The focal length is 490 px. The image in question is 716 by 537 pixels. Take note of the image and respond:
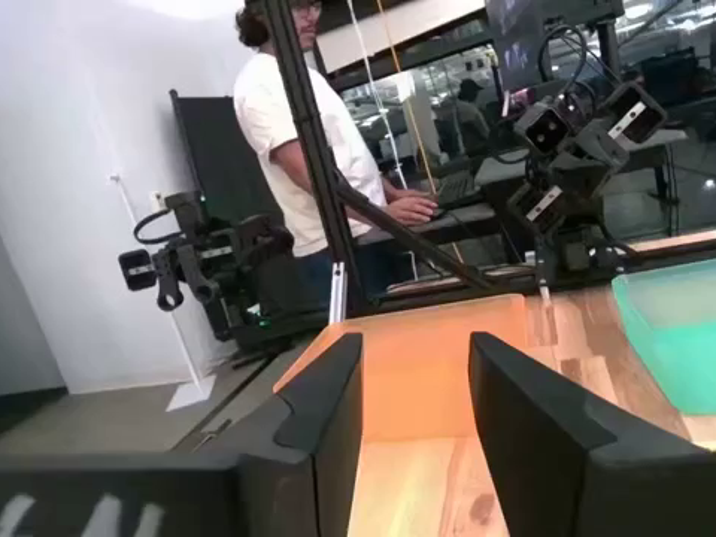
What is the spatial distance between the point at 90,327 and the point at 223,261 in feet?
9.892

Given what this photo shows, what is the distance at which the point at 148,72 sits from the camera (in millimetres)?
3096

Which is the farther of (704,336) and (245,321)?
(245,321)

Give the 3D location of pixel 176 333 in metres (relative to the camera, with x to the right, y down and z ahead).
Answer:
(-1.215, 0.437, 3.291)

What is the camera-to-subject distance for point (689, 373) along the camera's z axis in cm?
43.2

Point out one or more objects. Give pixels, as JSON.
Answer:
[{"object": "person", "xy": [282, 111]}]

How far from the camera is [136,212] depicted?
303.4 cm

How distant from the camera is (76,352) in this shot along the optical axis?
138.78 inches

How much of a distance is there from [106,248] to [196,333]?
0.798m

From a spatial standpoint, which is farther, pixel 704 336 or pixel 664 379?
pixel 704 336

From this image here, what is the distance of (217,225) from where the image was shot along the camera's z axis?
3.076 feet

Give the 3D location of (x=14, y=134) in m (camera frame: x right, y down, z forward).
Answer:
(-2.121, -0.824, 3.037)

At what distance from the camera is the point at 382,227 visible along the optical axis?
2.576 feet

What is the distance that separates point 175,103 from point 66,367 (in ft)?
6.804

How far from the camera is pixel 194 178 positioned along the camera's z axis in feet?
10.348

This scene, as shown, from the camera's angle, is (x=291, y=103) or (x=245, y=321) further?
(x=245, y=321)

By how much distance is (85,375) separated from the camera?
11.760ft

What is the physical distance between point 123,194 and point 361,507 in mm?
3083
